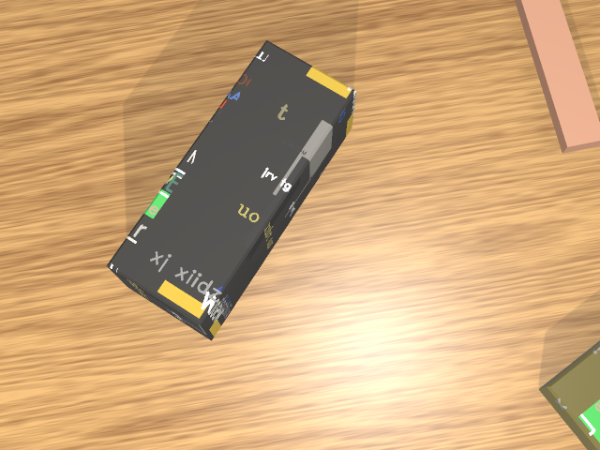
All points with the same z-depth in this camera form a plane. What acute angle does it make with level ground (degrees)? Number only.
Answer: 16
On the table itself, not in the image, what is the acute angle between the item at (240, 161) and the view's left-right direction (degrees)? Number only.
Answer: 58
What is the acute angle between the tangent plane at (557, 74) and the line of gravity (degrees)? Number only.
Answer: 90
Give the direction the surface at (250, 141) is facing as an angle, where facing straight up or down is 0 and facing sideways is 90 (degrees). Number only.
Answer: 0
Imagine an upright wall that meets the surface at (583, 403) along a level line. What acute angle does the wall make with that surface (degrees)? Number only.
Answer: 90
